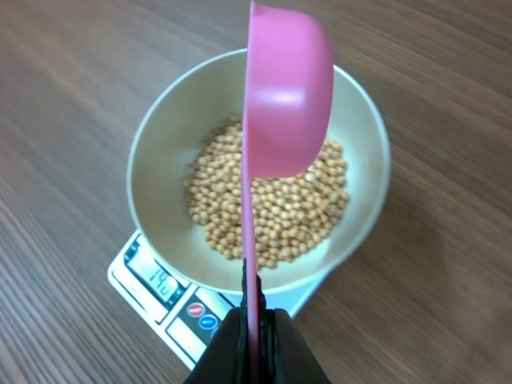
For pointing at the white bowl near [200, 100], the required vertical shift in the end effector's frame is up.
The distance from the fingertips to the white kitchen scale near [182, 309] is 21.5 cm.
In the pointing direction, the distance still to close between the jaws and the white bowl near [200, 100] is 20.8 cm.
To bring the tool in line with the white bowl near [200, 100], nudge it left.
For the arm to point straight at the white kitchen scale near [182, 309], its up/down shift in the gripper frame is 13.5 cm down.
